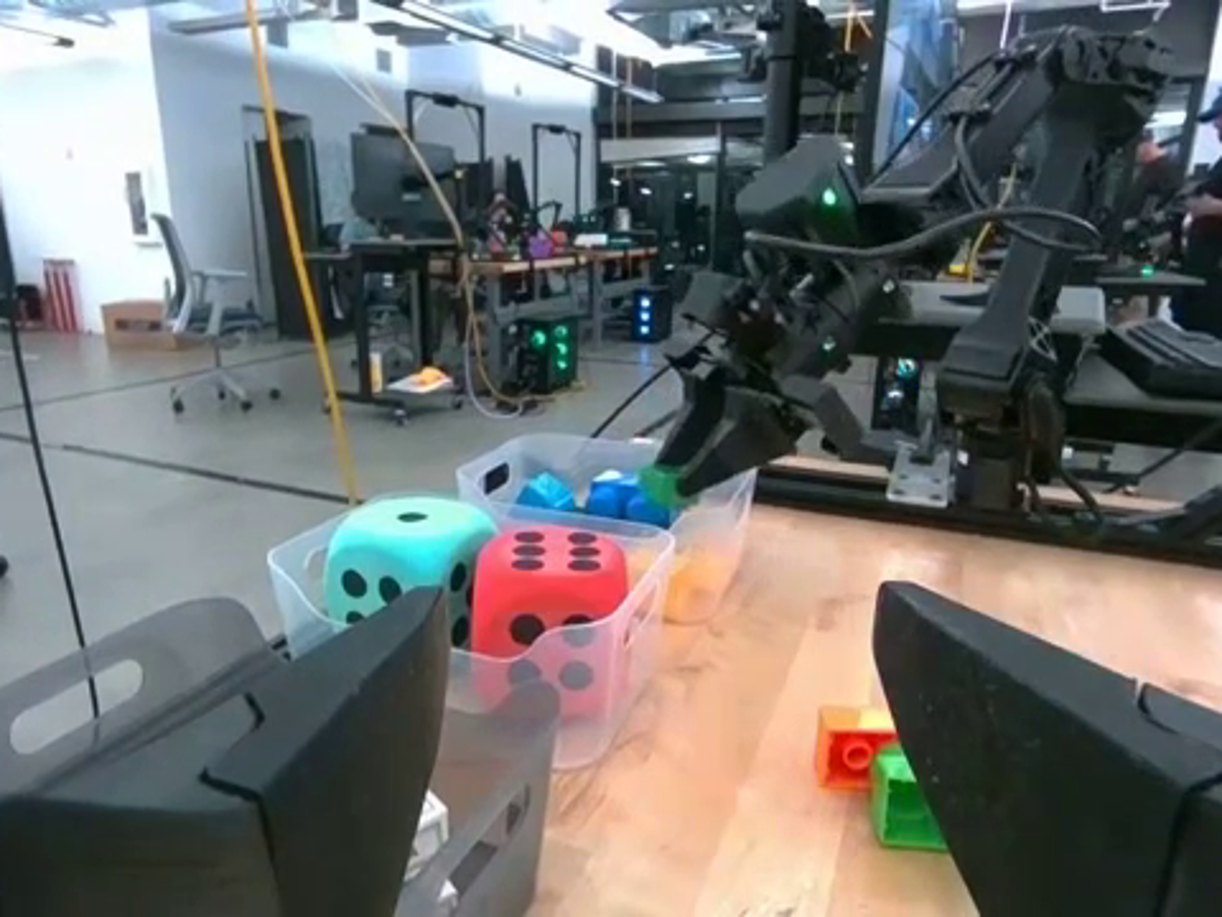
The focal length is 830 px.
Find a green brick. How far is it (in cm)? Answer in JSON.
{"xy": [905, 818], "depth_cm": 35.4}
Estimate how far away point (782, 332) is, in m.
0.539
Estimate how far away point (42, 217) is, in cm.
575.5
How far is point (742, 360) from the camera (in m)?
0.551
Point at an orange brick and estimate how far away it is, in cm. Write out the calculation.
Location: (854, 727)
Opposite edges: (852, 787), (857, 708)
Size in pixels = √((857 - 852)² + (787 - 708)²) = 79 px
Actual size ≈ 3.6 cm
Depth = focal length · actual size / size in pixels = 830 · 3.6 / 79 = 37.8 cm
